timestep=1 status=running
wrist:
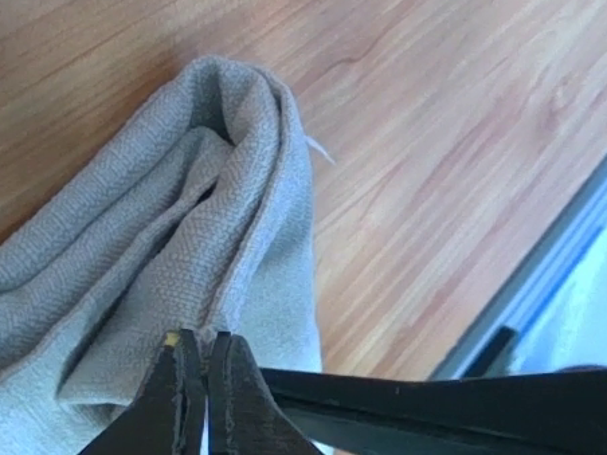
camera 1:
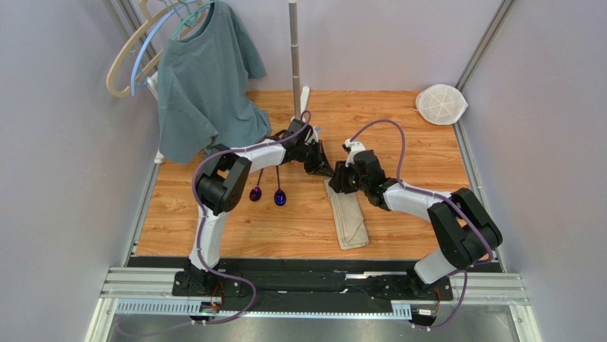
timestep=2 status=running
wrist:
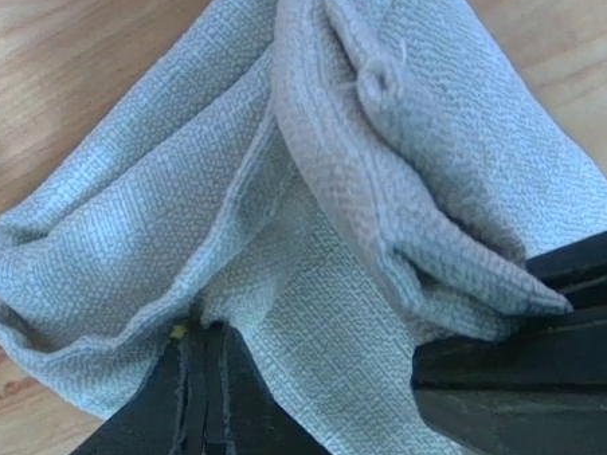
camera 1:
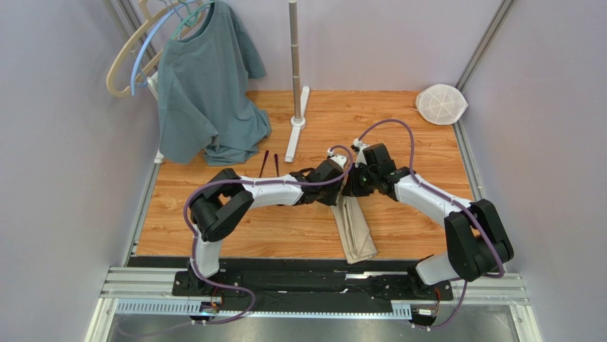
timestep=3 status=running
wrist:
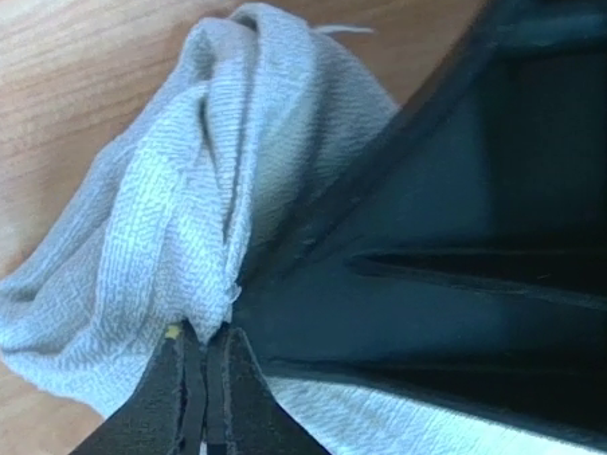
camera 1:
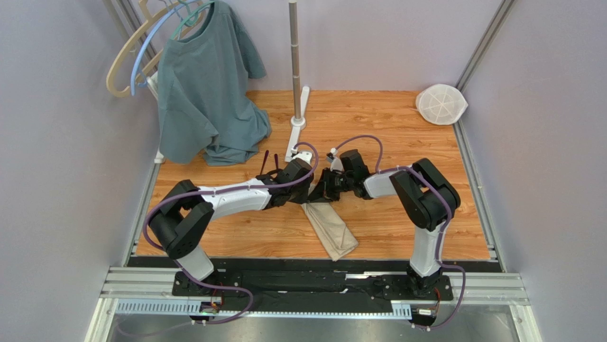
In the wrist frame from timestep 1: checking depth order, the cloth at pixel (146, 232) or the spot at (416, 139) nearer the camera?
The cloth at pixel (146, 232).
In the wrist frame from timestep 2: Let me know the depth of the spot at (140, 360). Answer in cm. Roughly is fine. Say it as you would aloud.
Fifteen centimetres.
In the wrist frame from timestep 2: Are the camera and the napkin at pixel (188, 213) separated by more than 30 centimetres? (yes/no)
No.
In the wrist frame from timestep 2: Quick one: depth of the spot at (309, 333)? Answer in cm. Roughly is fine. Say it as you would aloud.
Fifteen centimetres.
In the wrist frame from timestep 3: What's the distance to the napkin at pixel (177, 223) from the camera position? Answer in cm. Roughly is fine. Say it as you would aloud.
Fifteen centimetres.
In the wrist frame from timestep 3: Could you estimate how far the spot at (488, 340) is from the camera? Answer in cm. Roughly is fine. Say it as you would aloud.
Fifteen centimetres.
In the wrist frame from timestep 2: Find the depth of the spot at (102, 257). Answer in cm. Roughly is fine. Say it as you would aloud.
Fourteen centimetres.
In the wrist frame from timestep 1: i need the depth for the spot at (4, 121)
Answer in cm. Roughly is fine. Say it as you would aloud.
Fifteen centimetres.
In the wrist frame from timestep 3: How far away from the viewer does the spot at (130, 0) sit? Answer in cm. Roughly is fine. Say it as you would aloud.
Seventeen centimetres.
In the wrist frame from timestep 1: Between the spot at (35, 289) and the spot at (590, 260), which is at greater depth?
The spot at (590, 260).
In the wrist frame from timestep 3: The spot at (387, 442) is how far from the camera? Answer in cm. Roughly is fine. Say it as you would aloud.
Nineteen centimetres.
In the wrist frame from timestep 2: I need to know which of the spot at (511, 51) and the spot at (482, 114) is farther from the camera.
The spot at (511, 51).
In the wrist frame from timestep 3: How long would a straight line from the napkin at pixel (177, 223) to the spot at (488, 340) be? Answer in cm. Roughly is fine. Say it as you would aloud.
Six centimetres.
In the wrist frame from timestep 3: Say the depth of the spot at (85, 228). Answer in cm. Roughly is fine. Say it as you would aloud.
Seventeen centimetres.
